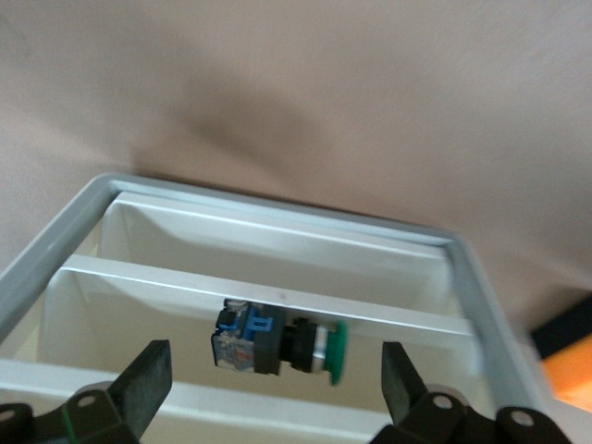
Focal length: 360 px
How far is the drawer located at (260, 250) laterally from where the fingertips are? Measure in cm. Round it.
That's 2 centimetres left.
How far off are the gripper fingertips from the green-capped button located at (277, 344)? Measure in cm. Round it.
About 4 centimetres straight-line.
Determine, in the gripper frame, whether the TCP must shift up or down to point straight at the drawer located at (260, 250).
Go up.
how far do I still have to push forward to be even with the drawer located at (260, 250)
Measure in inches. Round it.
5 inches more.
